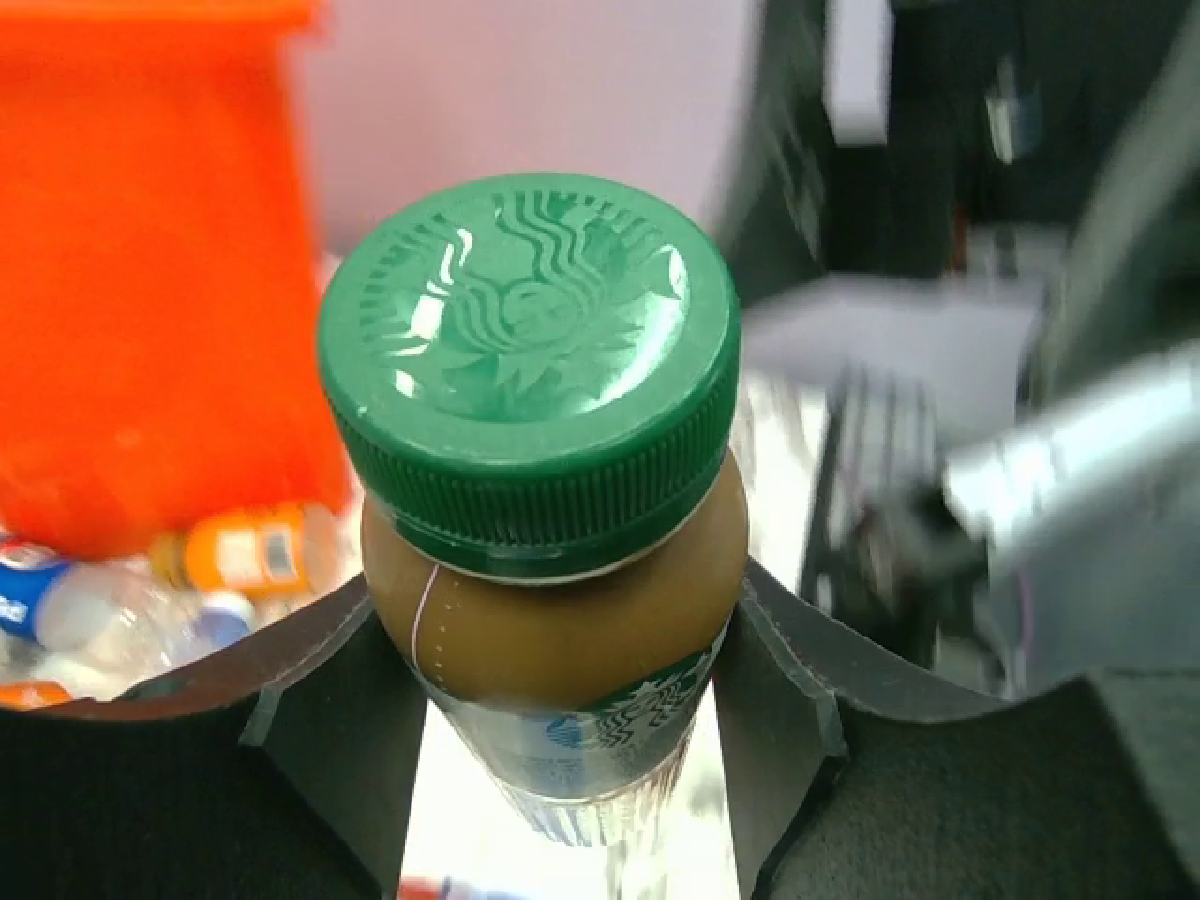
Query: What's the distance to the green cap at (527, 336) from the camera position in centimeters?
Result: 6.7 centimetres.
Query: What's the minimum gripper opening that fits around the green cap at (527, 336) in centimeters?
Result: 3.7 centimetres.
